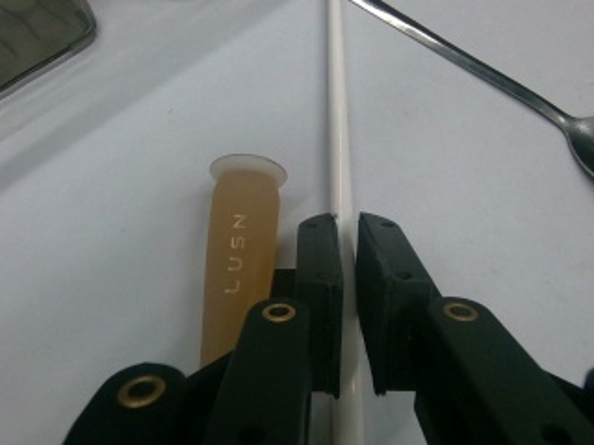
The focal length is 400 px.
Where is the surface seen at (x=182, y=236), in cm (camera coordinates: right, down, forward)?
(-3.3, 0.4, 11.8)

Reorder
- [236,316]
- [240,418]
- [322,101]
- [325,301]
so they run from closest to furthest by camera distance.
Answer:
[240,418] → [325,301] → [236,316] → [322,101]

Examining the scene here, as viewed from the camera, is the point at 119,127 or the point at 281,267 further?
the point at 119,127

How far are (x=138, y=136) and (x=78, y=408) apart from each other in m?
0.08

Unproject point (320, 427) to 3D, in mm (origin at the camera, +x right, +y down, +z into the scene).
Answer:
(5, 44, 85)

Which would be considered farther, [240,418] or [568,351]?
[568,351]

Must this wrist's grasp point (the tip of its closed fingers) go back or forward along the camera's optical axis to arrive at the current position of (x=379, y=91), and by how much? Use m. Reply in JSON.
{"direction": "forward", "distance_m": 0.027}

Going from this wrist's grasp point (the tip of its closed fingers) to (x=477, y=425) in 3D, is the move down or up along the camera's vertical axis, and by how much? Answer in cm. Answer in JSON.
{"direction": "down", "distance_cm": 1.7}

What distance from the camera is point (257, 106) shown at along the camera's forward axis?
0.14 metres

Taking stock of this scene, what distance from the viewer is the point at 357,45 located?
0.15m

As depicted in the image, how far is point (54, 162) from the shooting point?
4.98 inches

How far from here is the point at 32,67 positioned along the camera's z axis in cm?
13.5

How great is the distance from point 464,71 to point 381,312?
4.40 inches

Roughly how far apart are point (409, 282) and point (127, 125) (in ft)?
0.35

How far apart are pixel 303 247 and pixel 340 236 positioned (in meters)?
0.02

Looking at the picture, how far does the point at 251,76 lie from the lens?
14.2 cm

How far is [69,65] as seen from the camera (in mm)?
141

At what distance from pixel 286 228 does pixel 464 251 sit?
0.175 ft

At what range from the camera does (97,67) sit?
141 millimetres

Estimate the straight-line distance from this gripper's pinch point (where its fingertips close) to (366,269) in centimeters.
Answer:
2.8

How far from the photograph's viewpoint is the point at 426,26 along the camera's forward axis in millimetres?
153

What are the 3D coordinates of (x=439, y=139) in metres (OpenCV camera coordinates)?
(0.048, -0.028, 0.133)

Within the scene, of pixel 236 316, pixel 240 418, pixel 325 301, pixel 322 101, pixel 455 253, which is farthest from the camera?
pixel 322 101

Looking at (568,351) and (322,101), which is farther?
(322,101)

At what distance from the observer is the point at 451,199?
0.12 metres

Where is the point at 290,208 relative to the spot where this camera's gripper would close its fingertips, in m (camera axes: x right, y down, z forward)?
(-0.015, -0.012, 0.009)

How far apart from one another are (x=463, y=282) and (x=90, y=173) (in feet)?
0.38
